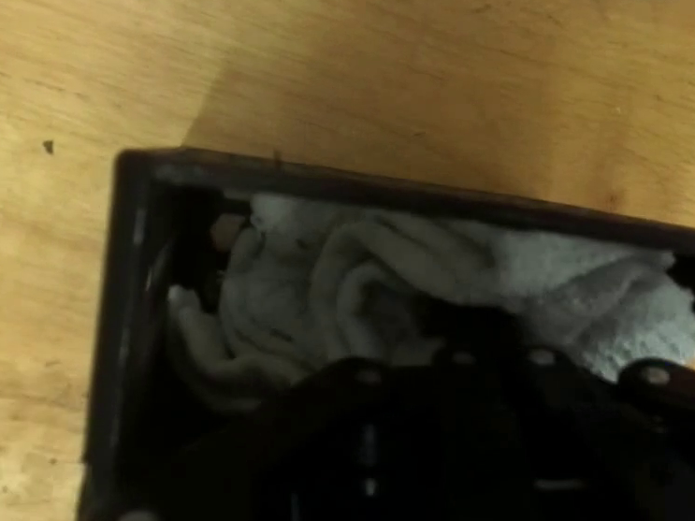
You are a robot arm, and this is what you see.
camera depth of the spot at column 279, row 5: 223 mm
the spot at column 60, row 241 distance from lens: 225 mm
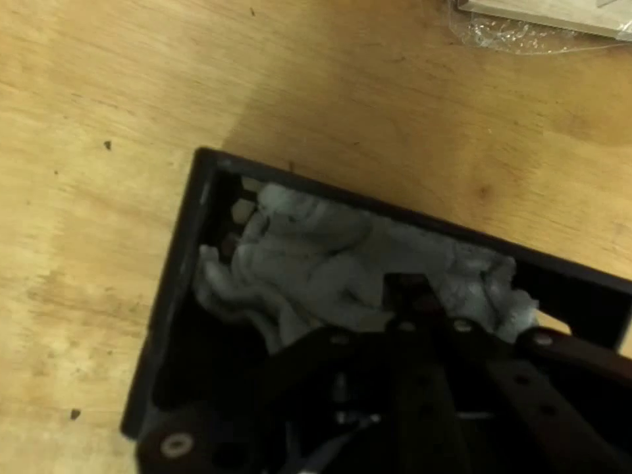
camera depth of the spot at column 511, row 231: 278 mm
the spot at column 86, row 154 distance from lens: 235 mm
